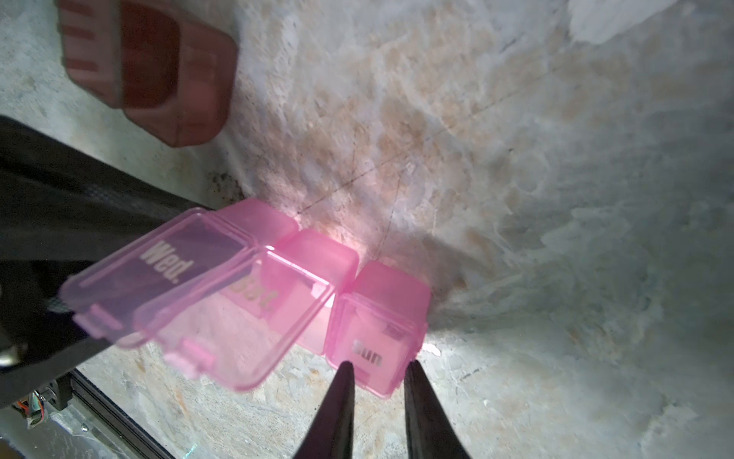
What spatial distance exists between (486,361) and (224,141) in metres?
0.134

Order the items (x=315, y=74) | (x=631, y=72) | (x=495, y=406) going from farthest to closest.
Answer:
(x=495, y=406)
(x=315, y=74)
(x=631, y=72)

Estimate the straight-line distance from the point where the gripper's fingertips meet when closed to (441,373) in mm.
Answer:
34

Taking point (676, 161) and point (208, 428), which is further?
point (208, 428)

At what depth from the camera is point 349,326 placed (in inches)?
3.41

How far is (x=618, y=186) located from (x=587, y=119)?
0.019 metres

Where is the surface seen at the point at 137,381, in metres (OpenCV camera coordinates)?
(-0.195, 0.119, 0.214)

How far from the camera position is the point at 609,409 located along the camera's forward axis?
9.2 centimetres

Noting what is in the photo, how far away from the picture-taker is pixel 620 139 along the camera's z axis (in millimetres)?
67

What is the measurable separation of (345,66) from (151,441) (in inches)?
13.76

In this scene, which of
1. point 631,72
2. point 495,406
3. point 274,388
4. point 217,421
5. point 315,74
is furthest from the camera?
point 217,421

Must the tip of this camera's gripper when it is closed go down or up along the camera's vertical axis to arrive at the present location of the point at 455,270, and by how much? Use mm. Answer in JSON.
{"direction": "up", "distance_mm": 36}

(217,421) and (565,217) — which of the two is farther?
(217,421)

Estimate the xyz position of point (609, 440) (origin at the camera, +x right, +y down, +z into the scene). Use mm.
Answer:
(89, 74, 96)

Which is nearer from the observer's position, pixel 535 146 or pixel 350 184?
pixel 535 146

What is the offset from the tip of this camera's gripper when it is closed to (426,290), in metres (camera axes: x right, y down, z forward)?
(0.020, -0.029, 0.001)

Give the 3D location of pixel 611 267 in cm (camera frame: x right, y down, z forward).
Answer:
(7.2, 1.1, 7.7)

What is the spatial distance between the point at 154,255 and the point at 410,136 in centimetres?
8.3

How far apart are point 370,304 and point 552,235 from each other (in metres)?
0.060

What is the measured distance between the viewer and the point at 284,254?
0.300 ft

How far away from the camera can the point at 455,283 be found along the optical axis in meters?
0.095

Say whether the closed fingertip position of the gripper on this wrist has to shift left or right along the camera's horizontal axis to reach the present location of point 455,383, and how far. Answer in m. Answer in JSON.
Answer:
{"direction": "right", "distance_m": 0.035}

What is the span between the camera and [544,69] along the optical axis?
0.067 m

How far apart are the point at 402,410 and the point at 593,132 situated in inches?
5.02

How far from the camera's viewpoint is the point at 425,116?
80 mm

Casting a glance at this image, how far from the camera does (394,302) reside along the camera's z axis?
8.7 centimetres

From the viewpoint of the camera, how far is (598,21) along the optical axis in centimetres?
6.1
